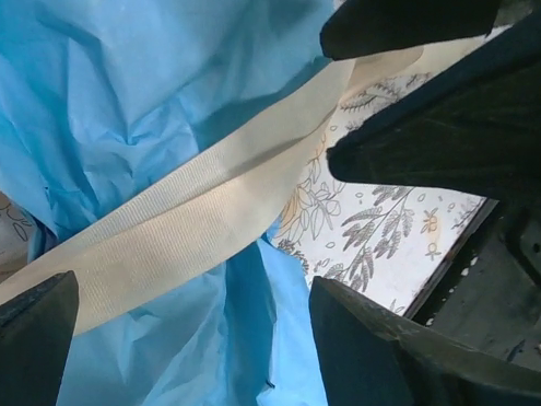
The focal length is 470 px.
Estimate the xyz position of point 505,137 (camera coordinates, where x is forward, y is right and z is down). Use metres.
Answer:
(0.116, 0.052, -0.015)

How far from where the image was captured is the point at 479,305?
0.305 metres

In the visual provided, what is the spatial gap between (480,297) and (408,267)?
0.056 m

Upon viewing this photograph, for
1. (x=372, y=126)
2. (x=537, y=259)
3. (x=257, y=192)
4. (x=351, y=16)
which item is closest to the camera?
(x=372, y=126)

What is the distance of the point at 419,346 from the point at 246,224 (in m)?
0.089

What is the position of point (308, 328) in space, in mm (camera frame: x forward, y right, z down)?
(190, 15, 51)

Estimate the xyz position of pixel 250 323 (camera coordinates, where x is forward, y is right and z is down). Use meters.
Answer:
(0.180, -0.008, 0.046)

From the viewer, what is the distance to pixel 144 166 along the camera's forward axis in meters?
0.154

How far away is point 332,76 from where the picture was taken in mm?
196

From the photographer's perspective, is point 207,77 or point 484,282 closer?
point 207,77

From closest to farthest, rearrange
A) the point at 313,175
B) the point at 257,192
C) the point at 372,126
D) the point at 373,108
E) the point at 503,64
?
the point at 503,64 → the point at 372,126 → the point at 257,192 → the point at 313,175 → the point at 373,108

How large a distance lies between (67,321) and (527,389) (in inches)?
4.40

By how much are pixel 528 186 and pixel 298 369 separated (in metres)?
0.104

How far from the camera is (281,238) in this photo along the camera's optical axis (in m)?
0.251

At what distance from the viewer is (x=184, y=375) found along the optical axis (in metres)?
0.163

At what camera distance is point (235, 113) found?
173 mm

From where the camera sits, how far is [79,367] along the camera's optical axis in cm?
14.6

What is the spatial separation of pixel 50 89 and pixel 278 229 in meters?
0.141

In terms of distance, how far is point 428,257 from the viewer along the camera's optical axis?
0.294m

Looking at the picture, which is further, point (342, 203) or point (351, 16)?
point (342, 203)

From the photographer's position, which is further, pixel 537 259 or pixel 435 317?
pixel 537 259

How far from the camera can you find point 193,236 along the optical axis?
159mm

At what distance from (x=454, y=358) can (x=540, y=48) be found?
58mm
